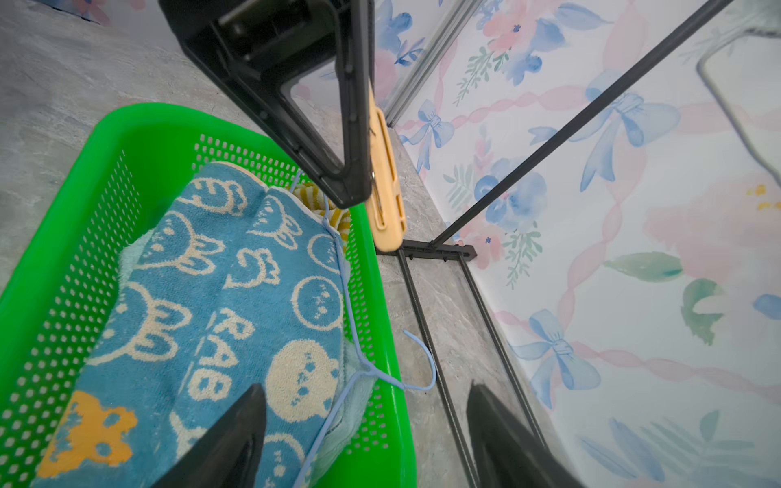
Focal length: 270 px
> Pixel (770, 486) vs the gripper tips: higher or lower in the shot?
In the shot, pixel (770, 486) appears lower than the gripper tips.
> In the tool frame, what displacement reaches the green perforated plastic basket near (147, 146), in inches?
It's 8.7 inches to the left, 1.9 inches up and 8.3 inches forward in the gripper's frame.
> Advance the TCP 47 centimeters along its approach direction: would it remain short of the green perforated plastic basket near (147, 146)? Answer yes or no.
No
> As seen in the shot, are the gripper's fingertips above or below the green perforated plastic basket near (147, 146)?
The gripper's fingertips appear below the green perforated plastic basket near (147, 146) in the shot.
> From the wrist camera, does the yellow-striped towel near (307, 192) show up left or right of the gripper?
That's left.
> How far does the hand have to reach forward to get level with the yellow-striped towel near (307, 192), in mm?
275 millimeters along the approach axis.
